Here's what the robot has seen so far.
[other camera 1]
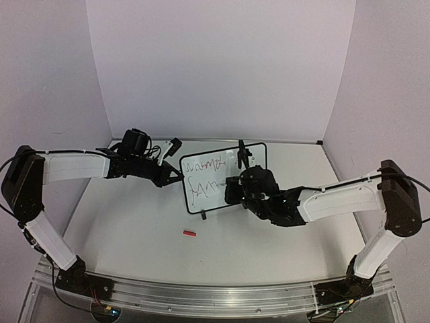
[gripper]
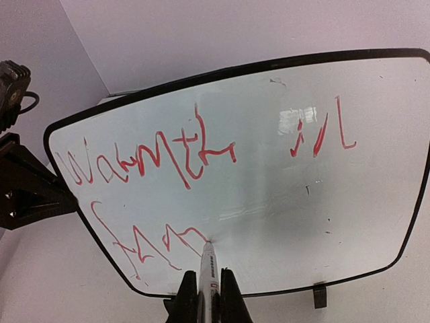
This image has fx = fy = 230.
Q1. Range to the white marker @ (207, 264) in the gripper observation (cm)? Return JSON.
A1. {"estimate_cm": 11.7}

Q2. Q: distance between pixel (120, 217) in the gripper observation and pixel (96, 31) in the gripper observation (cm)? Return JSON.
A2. {"estimate_cm": 62.6}

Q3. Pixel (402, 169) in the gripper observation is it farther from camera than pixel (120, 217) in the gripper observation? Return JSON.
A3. {"estimate": false}

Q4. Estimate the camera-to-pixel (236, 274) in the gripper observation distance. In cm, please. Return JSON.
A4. {"estimate_cm": 19.6}

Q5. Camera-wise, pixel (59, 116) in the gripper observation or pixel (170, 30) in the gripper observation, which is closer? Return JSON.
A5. {"estimate": "pixel (170, 30) in the gripper observation"}

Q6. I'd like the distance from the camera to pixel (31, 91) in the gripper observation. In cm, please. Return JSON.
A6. {"estimate_cm": 48.0}

